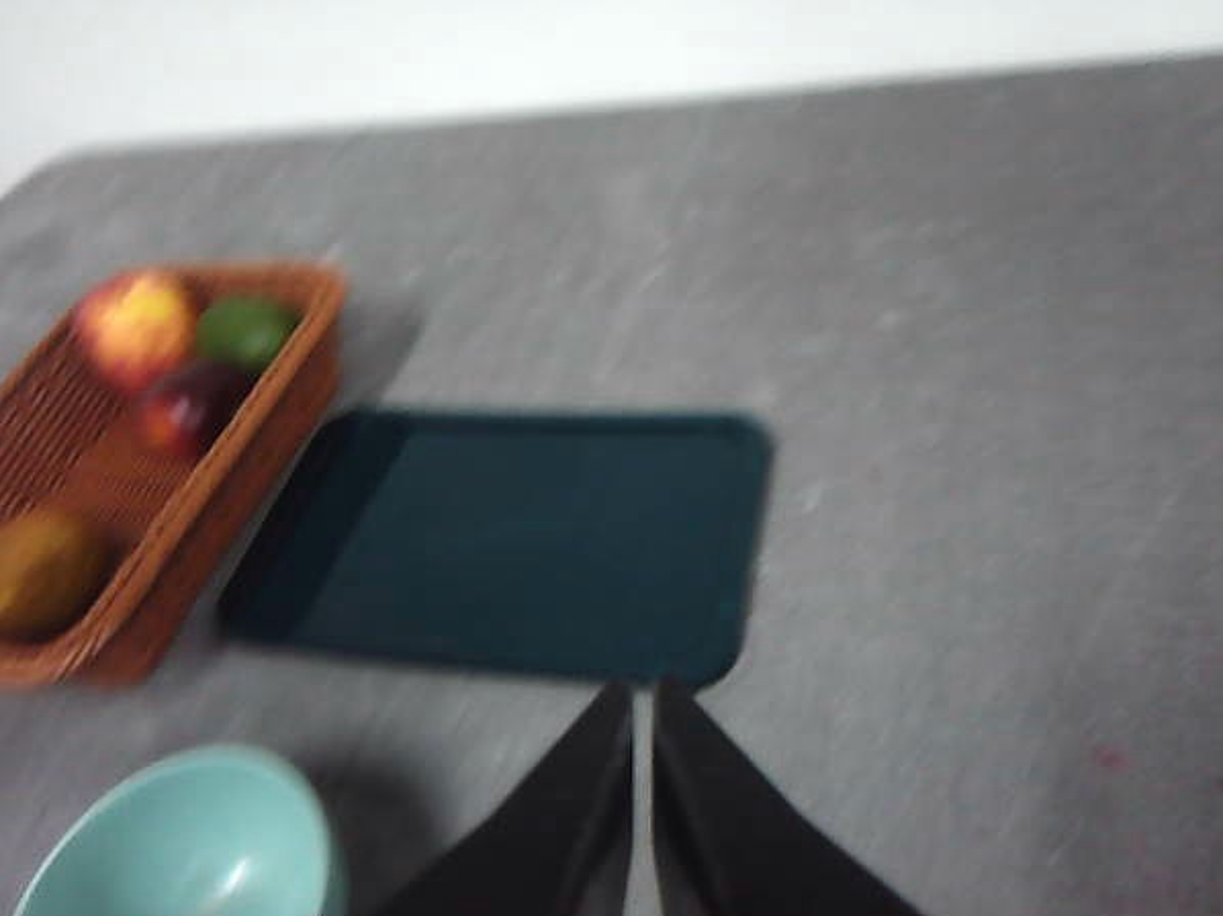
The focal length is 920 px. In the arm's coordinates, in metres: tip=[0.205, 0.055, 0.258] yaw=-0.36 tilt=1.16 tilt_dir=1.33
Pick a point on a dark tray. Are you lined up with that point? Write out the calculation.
Dark tray: pixel (510, 540)
Going straight down, the gripper lands: below the image
Gap right in the image ≈ -0.124 m
Gap up in the image ≈ 0.239 m
Image right, in the arm's axes = (cos(yaw), sin(yaw)) = (cos(-0.36), sin(-0.36)) = (0.936, -0.352)
Image up, in the arm's axes = (-sin(yaw), cos(yaw)) = (0.352, 0.936)
Move = gap right * image right + gap up * image up = -0.124 * (0.936, -0.352) + 0.239 * (0.352, 0.936) = (-0.032, 0.267) m
Target = tip + move = (0.205, 0.055) + (-0.032, 0.267) = (0.173, 0.322) m
Length of the move = sqrt((-0.032)^2 + 0.267^2) = 0.269 m
Lined up (within 0.02 m)? 0.269 >= 0.02, so no
